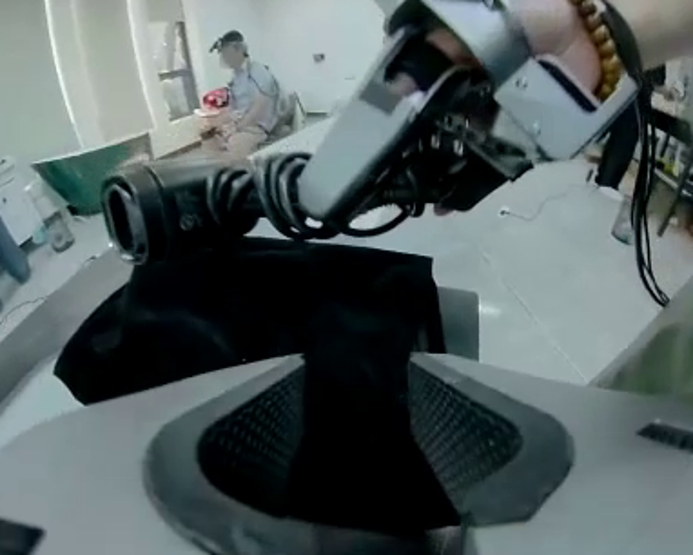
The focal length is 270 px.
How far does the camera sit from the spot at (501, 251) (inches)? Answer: 60.6in
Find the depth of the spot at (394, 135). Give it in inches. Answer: 4.7in
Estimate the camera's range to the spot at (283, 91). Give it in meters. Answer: 2.036m
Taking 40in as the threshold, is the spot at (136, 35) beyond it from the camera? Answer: yes
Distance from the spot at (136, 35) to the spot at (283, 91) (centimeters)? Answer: 251.3cm
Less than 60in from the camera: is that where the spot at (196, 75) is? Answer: no
